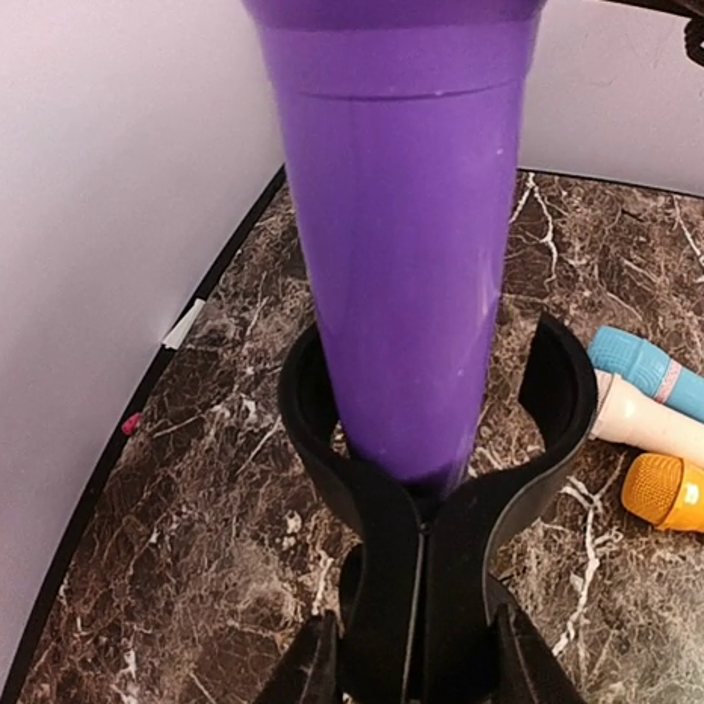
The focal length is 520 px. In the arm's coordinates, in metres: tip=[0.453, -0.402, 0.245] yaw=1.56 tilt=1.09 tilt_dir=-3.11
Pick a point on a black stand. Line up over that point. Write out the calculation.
Black stand: at (440, 645)
Spot straight below the gripper: (418, 636)
Offset right in the image ≈ 0.004 m
Offset up in the image ≈ -0.003 m
Image right, in the arm's axes = (cos(yaw), sin(yaw)) = (cos(1.56), sin(1.56)) = (0.011, 1.000)
Image up, in the arm's axes = (-sin(yaw), cos(yaw)) = (-1.000, 0.011)
Move = offset right × image right + offset up × image up = 0.004 × (0.011, 1.000) + (-0.003) × (-1.000, 0.011) = (0.003, 0.004) m
New position = tip + move = (0.453, -0.402) + (0.003, 0.004) = (0.456, -0.398) m
Length of the move = √(0.003² + 0.004²) = 0.005 m
Lined up already (within 0.02 m)? 0.005 < 0.02, so yes
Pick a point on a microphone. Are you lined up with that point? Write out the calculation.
Microphone: at (621, 352)
Spot straight below the gripper: (418, 636)
Offset right in the image ≈ 0.138 m
Offset up in the image ≈ 0.210 m
Image right, in the arm's axes = (cos(yaw), sin(yaw)) = (cos(1.56), sin(1.56)) = (0.011, 1.000)
Image up, in the arm's axes = (-sin(yaw), cos(yaw)) = (-1.000, 0.011)
Move = offset right × image right + offset up × image up = 0.138 × (0.011, 1.000) + 0.210 × (-1.000, 0.011) = (-0.208, 0.140) m
New position = tip + move = (0.453, -0.402) + (-0.208, 0.140) = (0.245, -0.262) m
Length of the move = √((-0.208)² + 0.140²) = 0.251 m
Lined up (within 0.02 m)? 0.251 ≥ 0.02, so no
